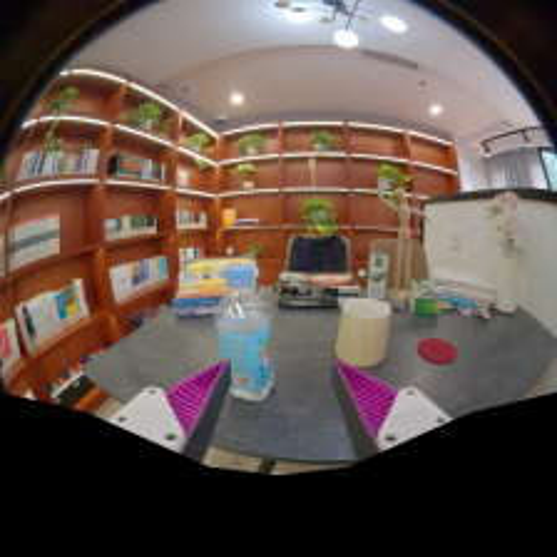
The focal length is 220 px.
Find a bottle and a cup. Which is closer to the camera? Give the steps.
Bottle: at (242, 317), depth ≈ 21.0 cm
Cup: at (361, 339), depth ≈ 28.6 cm
Comparison: 21.0 < 28.6
Answer: bottle
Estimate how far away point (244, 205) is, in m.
2.651
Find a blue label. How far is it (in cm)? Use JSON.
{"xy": [247, 354], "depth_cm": 21.5}
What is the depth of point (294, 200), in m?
2.495
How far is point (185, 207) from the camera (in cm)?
226.0
